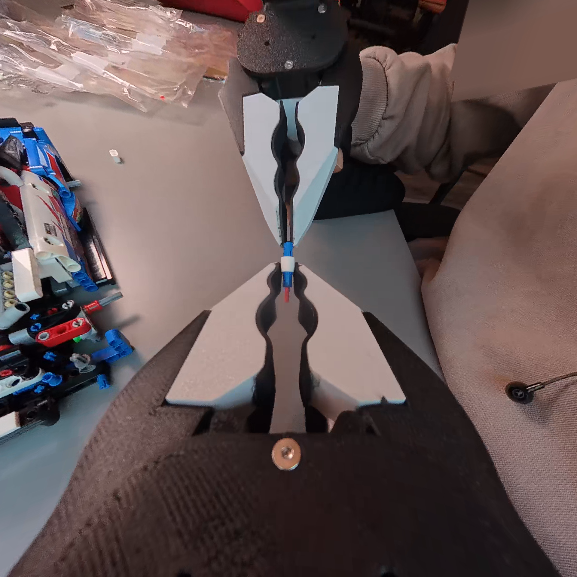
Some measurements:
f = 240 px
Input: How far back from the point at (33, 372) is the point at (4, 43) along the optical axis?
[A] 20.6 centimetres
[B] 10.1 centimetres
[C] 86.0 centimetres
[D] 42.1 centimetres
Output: [A]
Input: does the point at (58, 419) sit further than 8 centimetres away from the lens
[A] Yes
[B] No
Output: [A]
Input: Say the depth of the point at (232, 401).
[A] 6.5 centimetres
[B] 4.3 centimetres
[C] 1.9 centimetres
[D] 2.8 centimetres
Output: [A]
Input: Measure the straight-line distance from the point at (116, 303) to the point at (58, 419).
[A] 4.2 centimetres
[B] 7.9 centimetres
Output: [B]
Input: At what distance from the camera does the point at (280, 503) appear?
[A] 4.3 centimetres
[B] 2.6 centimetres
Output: [A]
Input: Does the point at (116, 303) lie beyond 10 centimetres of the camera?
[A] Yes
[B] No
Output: [A]
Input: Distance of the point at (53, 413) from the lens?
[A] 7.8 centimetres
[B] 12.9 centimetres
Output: [B]
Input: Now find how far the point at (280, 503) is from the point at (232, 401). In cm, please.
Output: 2.7 centimetres
